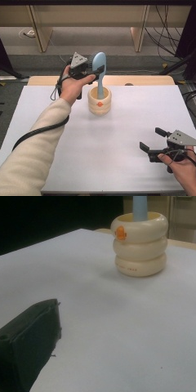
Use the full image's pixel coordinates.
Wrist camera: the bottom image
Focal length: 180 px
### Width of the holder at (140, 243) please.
Edge to edge, the holder at (140, 243) spans 10 cm.

